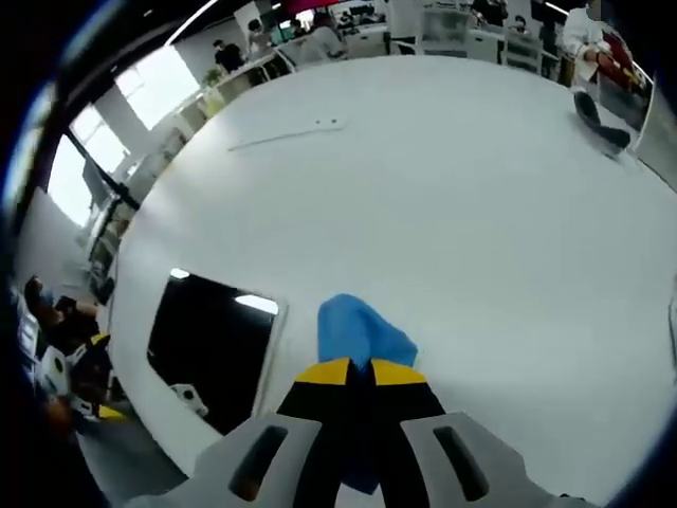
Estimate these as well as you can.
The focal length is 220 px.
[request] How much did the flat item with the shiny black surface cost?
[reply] I can't tell its price from the photo.
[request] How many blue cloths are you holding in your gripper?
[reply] I'm holding one blue cloth.
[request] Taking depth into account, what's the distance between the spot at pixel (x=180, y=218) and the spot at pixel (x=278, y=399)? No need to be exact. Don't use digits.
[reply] thirty-nine centimetres
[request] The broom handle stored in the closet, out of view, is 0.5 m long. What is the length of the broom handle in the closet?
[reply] The broom handle is 0.5 m long.
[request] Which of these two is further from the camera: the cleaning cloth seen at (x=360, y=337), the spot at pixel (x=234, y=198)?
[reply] the spot at pixel (x=234, y=198)
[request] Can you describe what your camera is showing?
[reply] My gripper is holding a blue cloth above a white tabletop, with a flat item with a glossy black surface on the left and people in a bright, office-like room in the background.
